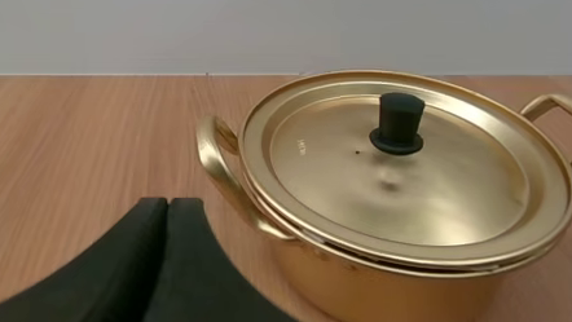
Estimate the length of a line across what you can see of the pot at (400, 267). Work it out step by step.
True size ≈ 15.6 cm
Edges: (214, 180), (567, 228)
Size in the image = sqrt((567 - 214)^2 + (228 - 180)^2) = 356 px
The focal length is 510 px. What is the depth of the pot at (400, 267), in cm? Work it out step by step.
Distance from the camera = focal length * true size / size in the image = 510 * 15.6 / 356 = 22.3 cm
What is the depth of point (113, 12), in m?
0.477
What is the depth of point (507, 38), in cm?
48.9
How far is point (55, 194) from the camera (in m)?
0.347
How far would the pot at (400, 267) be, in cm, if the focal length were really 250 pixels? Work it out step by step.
Distance from the camera = focal length * true size / size in the image = 250 * 15.6 / 356 = 11.0 cm
